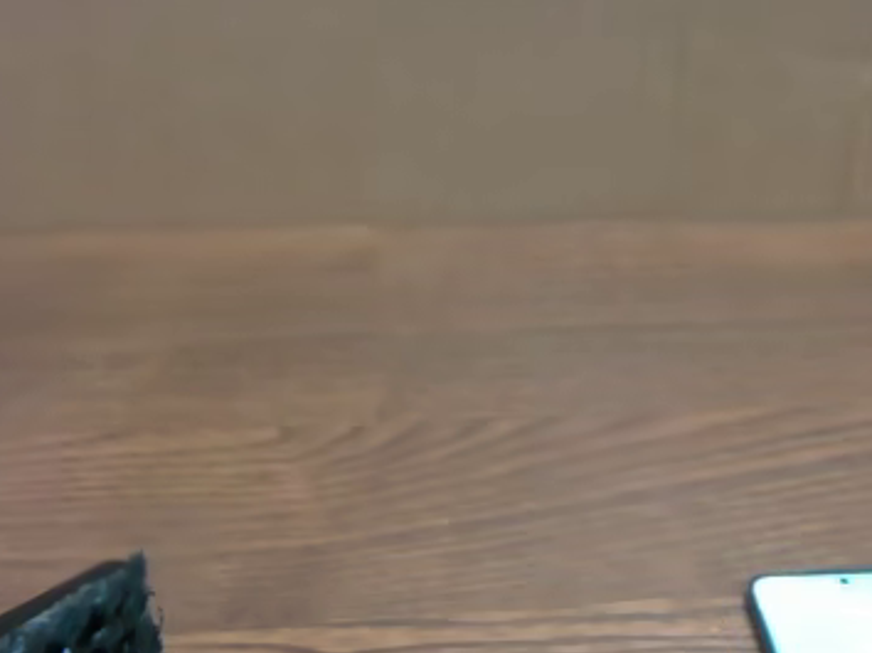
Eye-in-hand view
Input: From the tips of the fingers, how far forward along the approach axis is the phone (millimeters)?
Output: About 144 millimeters.
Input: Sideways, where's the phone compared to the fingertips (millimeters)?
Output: From here, 120 millimeters right.
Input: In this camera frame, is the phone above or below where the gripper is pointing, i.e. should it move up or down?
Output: I'd say down.
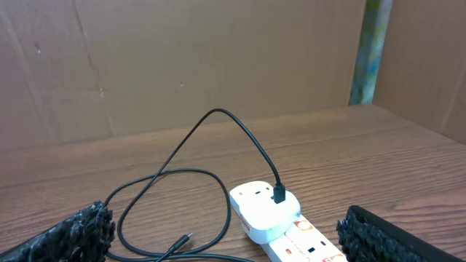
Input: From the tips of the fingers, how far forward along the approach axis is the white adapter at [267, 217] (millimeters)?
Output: About 123 millimeters.
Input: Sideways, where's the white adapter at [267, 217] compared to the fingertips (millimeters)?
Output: From here, 39 millimeters right.
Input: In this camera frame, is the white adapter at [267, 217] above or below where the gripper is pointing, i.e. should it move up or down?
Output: I'd say down.
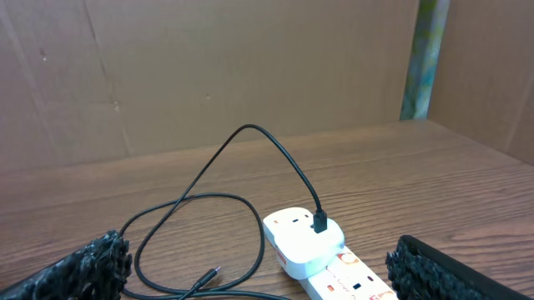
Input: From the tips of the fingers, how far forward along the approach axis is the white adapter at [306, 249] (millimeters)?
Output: About 124 millimeters.
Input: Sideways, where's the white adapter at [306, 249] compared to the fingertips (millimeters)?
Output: From here, 39 millimeters right.
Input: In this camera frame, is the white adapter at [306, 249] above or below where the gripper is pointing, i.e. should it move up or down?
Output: I'd say down.
